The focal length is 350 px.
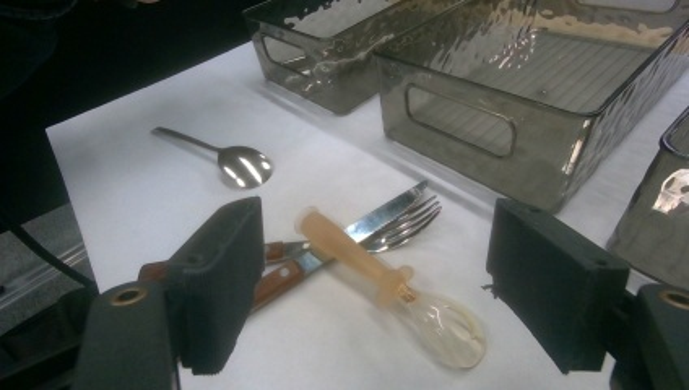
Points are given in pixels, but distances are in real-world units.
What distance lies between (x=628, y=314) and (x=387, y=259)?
0.16 m

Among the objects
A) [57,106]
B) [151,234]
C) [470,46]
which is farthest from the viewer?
[57,106]

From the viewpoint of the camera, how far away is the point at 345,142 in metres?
0.31

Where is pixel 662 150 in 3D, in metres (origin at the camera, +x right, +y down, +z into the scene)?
(0.137, -0.019, 0.150)

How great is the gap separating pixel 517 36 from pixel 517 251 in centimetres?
38.3

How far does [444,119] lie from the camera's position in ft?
1.02

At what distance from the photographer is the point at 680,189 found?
150mm

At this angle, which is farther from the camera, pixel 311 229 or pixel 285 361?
pixel 311 229

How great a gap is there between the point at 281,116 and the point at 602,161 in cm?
27.6

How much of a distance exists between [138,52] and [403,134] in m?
0.90

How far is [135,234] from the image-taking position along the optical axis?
274mm

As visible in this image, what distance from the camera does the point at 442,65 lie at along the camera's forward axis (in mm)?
323

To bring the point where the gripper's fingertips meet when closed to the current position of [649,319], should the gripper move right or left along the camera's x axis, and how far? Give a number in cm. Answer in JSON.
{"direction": "right", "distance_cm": 4.1}

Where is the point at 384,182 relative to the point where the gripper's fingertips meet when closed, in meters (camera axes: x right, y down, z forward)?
(0.022, -0.016, 0.157)

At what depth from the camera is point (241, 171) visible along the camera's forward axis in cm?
30.2

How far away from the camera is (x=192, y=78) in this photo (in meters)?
0.46

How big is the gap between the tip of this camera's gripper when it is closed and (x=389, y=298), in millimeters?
88

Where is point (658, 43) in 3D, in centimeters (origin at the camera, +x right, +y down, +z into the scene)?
(29.8, -14.4, 33.3)

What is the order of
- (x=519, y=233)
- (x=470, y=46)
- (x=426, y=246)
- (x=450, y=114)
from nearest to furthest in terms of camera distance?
(x=519, y=233) < (x=426, y=246) < (x=450, y=114) < (x=470, y=46)

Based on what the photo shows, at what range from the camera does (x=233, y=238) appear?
7.7 centimetres

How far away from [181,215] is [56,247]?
1.27 meters

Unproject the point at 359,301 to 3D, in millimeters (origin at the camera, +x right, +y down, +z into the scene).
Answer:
(9, 61, 204)

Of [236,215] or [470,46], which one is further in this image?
[470,46]

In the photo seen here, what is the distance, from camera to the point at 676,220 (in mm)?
157

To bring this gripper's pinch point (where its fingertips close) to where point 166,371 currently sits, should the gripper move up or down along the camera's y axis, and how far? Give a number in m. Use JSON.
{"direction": "down", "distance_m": 0.017}

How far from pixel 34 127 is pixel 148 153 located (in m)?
0.93

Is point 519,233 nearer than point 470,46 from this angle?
Yes
